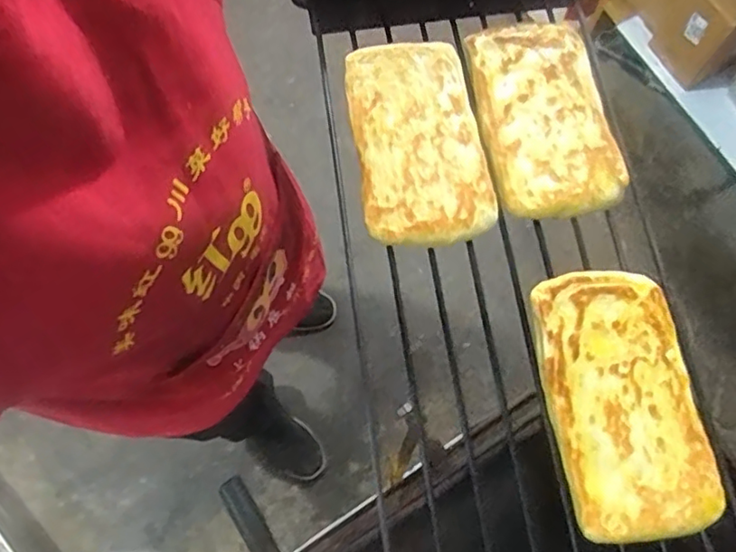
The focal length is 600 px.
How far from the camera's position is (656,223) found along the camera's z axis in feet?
5.182

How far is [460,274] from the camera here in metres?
1.393

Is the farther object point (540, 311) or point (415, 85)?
point (415, 85)

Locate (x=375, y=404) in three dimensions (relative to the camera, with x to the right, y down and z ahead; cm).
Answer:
(1.6, 27.1, 127.0)

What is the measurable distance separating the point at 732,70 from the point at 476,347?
33.33 inches

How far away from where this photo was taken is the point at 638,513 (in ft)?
1.241

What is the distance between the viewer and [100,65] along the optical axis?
0.293 meters

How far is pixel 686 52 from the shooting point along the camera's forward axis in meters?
1.304

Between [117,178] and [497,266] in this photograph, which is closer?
[117,178]

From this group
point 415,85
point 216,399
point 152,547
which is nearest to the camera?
point 415,85

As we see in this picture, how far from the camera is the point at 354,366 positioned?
130.3cm

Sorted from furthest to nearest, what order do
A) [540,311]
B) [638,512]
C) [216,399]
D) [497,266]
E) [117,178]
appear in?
[497,266], [216,399], [540,311], [638,512], [117,178]

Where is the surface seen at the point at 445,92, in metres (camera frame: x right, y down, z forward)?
(0.062, -0.146, 0.477)

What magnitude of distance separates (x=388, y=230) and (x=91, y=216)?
205 mm

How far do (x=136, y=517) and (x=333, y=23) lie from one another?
113.0cm

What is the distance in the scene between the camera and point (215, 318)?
48.7 centimetres

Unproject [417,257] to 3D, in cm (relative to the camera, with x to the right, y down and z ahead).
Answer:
(11.4, -4.3, 138.5)

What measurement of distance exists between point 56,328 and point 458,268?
44.50 inches

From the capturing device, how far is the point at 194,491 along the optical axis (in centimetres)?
119.4

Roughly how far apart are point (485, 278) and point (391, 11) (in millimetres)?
952

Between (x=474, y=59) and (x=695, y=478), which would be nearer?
(x=695, y=478)

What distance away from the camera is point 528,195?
0.447 metres

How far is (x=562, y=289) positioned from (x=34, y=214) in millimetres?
327
